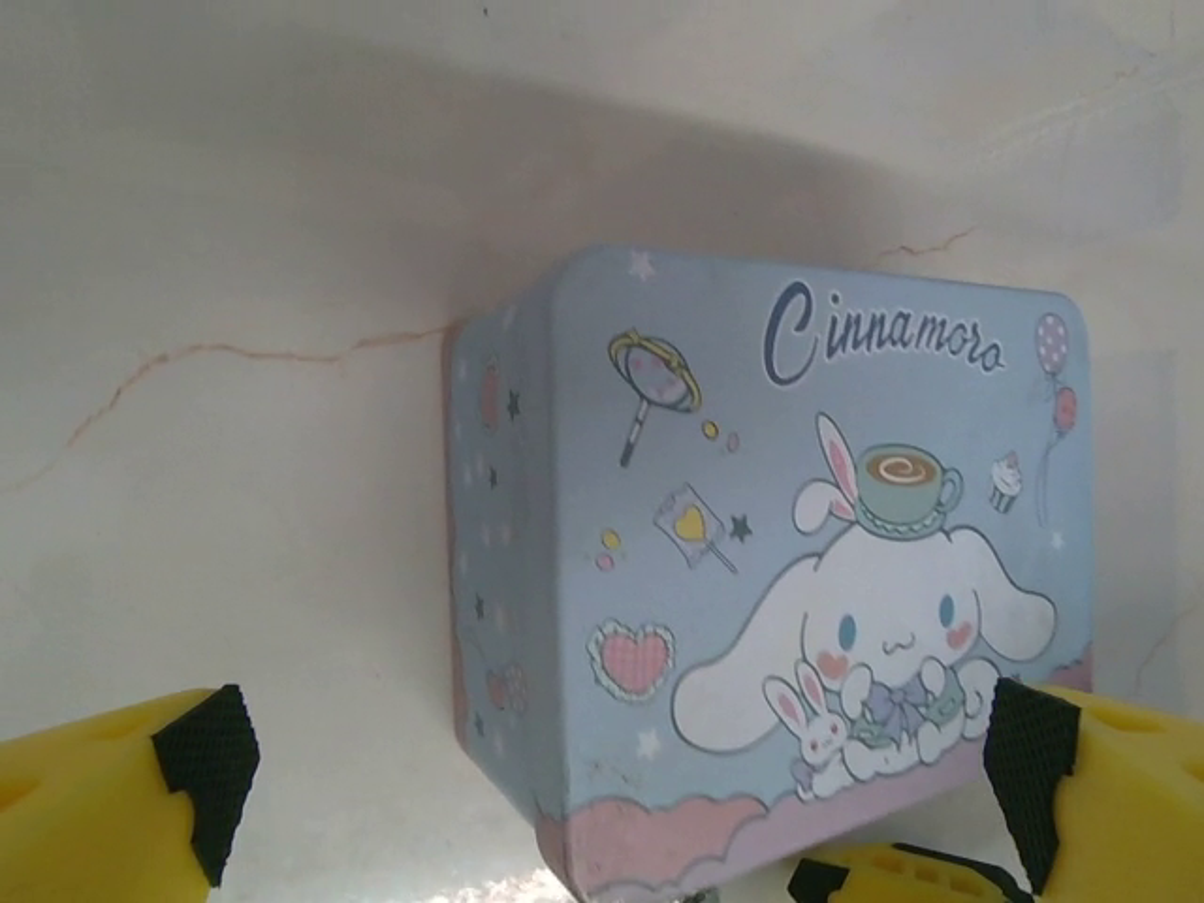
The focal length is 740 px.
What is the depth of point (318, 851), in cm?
18.3
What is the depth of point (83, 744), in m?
0.076
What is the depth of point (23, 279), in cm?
15.6
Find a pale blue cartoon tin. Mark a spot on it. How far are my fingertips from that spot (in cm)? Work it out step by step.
Where the fingertips would meet: at (616, 721), depth ≈ 9.3 cm
Pale blue cartoon tin: at (753, 567), depth ≈ 15.3 cm
Ahead = object depth - fingertip depth = 15.3 - 9.3 = 6.0 cm
Right of the fingertips ≈ 2.9 cm
Down from the fingertips ≈ -1.0 cm
Total distance = √(ahead² + right² + down²) = √(6.0² + 2.9² + (-1.0)²) = 6.7 cm
